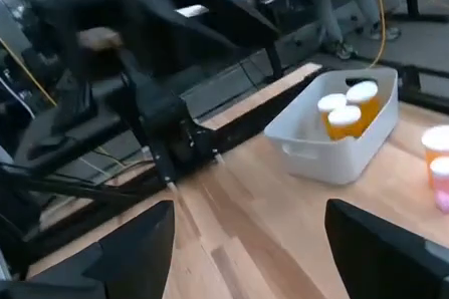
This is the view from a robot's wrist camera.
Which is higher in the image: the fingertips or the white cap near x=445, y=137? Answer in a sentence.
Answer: The white cap near x=445, y=137 is higher in the image.
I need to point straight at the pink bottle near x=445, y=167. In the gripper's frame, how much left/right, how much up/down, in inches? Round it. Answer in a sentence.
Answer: It's 9 inches to the right and 3 inches down in the gripper's frame.
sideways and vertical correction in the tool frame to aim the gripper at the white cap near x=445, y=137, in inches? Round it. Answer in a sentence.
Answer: The in-plane displacement from the gripper axis to the white cap near x=445, y=137 amounts to 9 inches to the right and 2 inches down.
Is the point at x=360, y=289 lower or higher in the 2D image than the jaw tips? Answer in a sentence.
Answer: The point at x=360, y=289 is lower in the 2D image.
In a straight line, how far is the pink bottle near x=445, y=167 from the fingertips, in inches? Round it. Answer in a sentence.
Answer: The gap is 13 inches.
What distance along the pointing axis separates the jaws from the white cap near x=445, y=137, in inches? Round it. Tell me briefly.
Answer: Estimated 10 inches.
